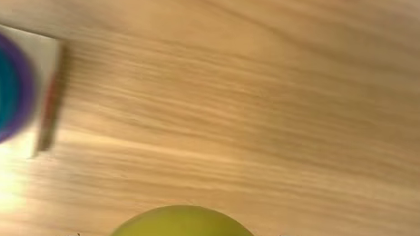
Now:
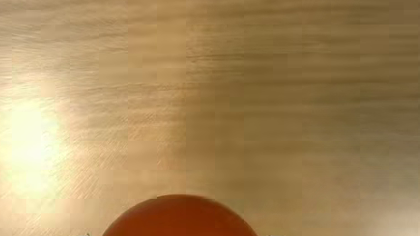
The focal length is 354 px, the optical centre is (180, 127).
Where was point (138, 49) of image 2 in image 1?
out of view
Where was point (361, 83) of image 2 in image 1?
out of view
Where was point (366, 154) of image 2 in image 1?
out of view
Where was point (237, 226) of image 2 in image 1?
on the gripper
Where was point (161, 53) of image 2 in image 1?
out of view
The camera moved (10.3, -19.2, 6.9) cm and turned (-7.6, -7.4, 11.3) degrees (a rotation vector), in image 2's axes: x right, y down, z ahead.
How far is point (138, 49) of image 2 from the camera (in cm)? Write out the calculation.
In image 1: out of view, so can't triangulate
Estimated depth ~ 13.2 cm
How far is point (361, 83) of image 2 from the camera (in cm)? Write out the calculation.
In image 1: out of view, so can't triangulate
Estimated depth ~ 13.4 cm
